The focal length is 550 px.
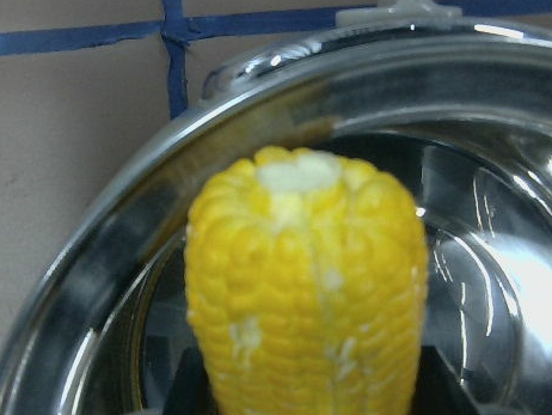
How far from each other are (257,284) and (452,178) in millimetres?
123

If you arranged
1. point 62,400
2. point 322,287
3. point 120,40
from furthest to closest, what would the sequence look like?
point 120,40 → point 62,400 → point 322,287

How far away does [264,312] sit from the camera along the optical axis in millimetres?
121

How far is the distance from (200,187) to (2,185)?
154 mm

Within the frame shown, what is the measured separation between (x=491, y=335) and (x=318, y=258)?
158mm

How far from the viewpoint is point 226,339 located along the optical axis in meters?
0.13

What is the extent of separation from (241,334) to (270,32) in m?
0.16

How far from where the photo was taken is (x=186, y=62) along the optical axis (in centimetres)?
24.7

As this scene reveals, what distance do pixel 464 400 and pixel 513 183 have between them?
0.11 metres

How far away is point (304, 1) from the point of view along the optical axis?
247 millimetres

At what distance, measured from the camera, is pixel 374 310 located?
123 mm

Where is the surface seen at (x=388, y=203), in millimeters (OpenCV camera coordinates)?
(25, -1, 124)

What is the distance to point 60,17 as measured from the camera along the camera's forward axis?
0.24 m

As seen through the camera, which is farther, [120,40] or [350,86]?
[120,40]

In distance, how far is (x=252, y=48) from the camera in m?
0.25

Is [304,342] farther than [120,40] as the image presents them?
No

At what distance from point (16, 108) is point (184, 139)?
154 mm

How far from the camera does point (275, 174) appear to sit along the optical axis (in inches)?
5.04

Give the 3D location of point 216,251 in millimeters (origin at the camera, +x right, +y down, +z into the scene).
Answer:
(-13, 10, 121)

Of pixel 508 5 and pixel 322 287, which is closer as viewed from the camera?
pixel 322 287

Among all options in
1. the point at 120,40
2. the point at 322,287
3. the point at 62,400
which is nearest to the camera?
the point at 322,287

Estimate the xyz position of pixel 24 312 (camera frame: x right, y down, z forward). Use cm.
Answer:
(-5.8, 2.4, 12.8)

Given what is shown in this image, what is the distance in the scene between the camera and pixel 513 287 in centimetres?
23.7
